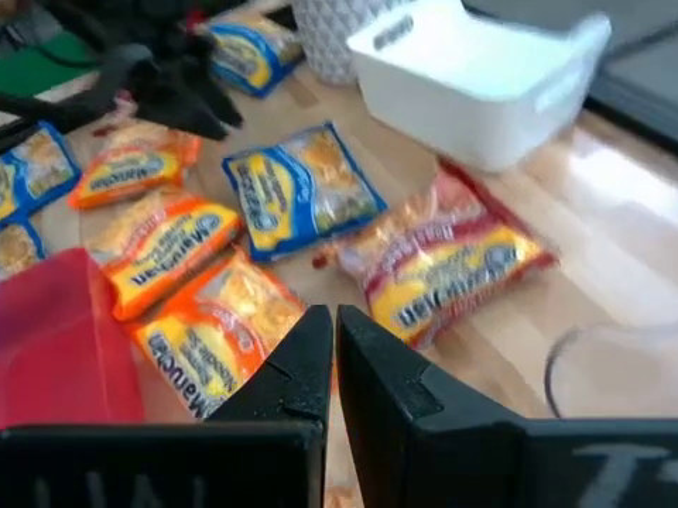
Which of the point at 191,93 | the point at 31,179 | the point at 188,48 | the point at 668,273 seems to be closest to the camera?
the point at 668,273

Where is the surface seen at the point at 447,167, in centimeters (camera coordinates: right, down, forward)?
(8.1, -6.6, 35.6)

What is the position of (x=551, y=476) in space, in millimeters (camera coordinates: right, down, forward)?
(16, 17, 36)

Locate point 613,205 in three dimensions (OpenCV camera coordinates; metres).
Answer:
(0.207, -0.037, 0.365)

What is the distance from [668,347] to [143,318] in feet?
1.176

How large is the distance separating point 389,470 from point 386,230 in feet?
0.883

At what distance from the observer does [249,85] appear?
1.883 ft

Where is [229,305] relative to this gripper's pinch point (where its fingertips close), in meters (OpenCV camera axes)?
(-0.079, 0.019, 0.213)

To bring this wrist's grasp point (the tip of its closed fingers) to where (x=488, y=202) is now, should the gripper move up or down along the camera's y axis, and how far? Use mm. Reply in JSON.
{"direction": "up", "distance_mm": 56}

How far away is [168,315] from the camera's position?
339mm

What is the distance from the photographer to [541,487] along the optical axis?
0.118 ft

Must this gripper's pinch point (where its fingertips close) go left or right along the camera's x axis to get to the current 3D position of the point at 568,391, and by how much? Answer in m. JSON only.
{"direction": "right", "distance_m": 0.134}

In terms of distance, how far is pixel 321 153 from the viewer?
43.4cm

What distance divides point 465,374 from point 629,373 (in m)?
0.091

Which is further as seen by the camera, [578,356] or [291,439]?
[578,356]

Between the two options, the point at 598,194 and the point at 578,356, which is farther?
the point at 598,194

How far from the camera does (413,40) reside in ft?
1.601

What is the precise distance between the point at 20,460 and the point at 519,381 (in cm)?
29.7

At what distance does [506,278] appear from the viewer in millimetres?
310

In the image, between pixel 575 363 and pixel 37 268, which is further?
pixel 37 268

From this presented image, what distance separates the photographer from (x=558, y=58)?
1.187ft

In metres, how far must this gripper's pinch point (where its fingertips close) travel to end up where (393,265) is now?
0.208

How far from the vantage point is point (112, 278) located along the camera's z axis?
360 mm

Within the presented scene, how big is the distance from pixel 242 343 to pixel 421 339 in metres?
0.118

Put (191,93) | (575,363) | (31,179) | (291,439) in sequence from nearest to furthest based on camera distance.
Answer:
(291,439) → (575,363) → (191,93) → (31,179)

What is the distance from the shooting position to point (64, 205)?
1.666ft

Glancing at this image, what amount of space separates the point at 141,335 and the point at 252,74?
0.378 metres
